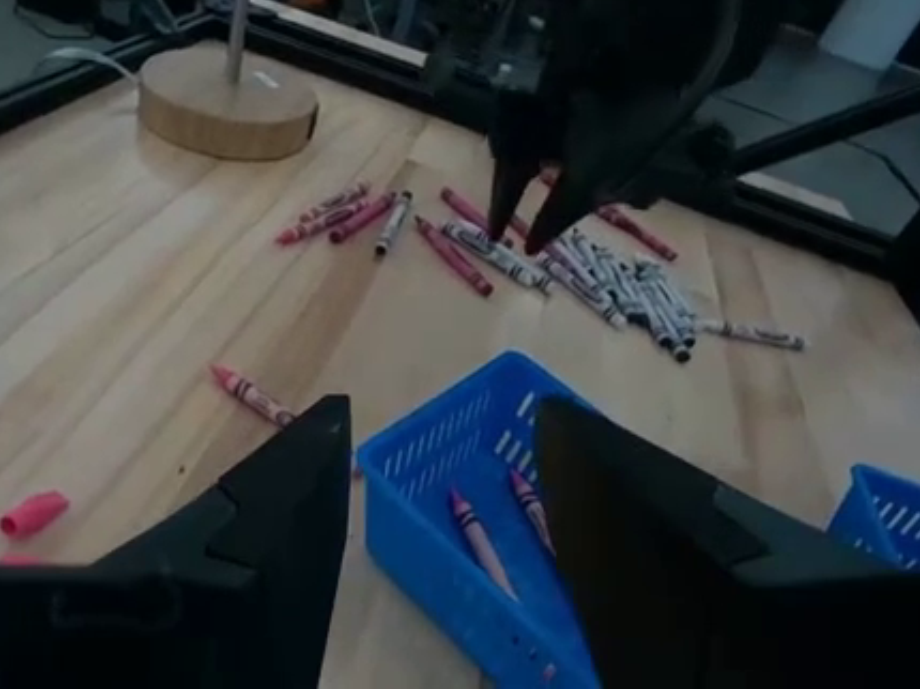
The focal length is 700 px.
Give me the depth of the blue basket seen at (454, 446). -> About 32.0 centimeters from the camera.
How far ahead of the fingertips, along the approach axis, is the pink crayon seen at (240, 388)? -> About 21.1 centimeters along the axis.
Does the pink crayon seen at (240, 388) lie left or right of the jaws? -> Left, judging by the image.
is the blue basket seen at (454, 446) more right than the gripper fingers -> yes
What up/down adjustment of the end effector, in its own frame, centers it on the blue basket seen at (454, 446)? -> Go 11.3 centimeters down.
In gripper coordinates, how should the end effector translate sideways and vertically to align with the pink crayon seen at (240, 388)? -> You'd move 8.4 centimeters left and 9.7 centimeters down.
